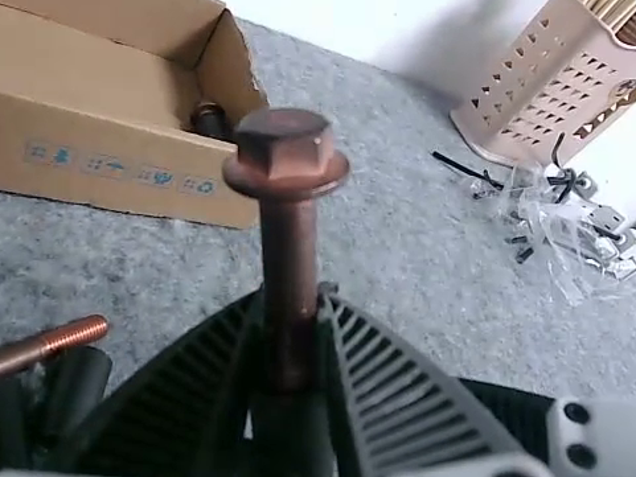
camera depth of the surface at (x=332, y=266) (cm): 34.0
the surface at (x=269, y=70) depth (from camera) (cm): 46.0
depth gap the surface at (x=577, y=68) vs the surface at (x=437, y=414) (cm): 50.8
the surface at (x=267, y=319) camera range (cm): 11.5
sensor-to-surface at (x=33, y=32) distance (cm): 32.7
